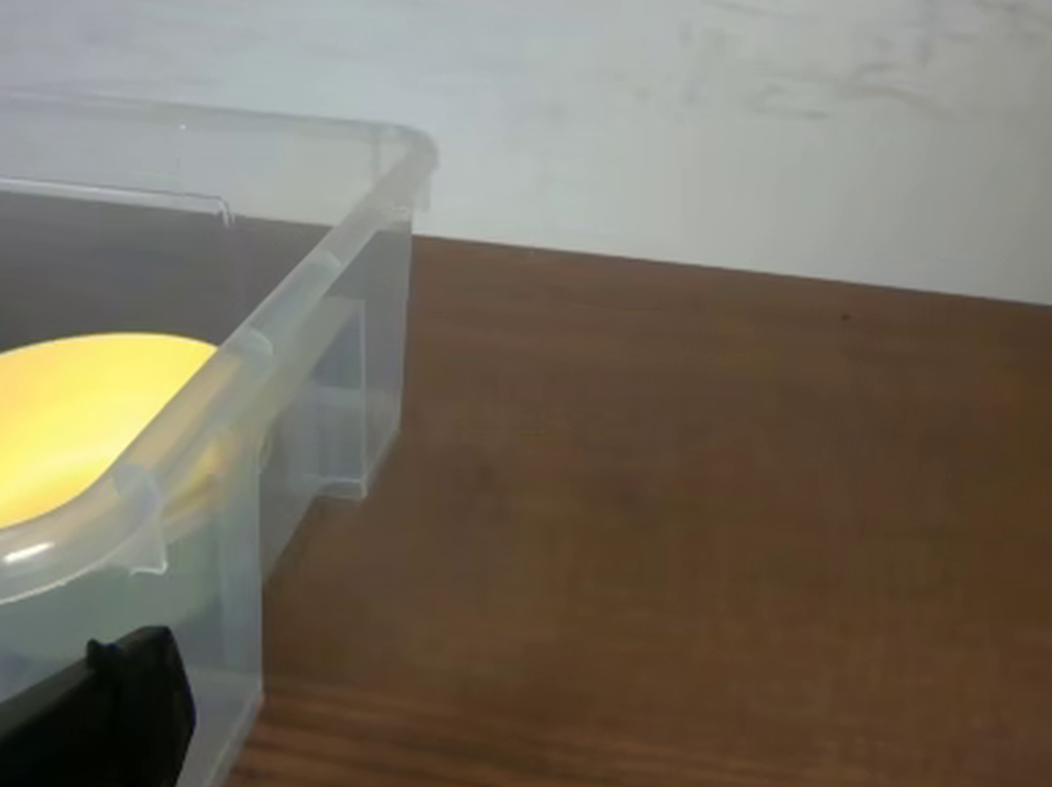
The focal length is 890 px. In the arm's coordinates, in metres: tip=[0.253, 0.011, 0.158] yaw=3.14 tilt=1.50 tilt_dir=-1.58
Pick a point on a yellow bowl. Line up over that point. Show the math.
Yellow bowl: at (9, 442)
Where the gripper would land: below the image
Error right in the image ≈ -0.209 m
Error up in the image ≈ 0.194 m
Image right, in the arm's axes = (cos(yaw), sin(yaw)) = (cos(3.14), sin(3.14)) = (-1.000, 0.002)
Image up, in the arm's axes = (-sin(yaw), cos(yaw)) = (-0.002, -1.000)
Move = error right × image right + error up × image up = -0.209 × (-1.000, 0.002) + 0.194 × (-0.002, -1.000) = (0.209, -0.194) m
New position = tip + move = (0.253, 0.011) + (0.209, -0.194) = (0.462, -0.183) m
Length of the move = √(0.209² + (-0.194)²) = 0.285 m
Lined up before moving (within 0.02 m)? 0.285 ≥ 0.02, so no
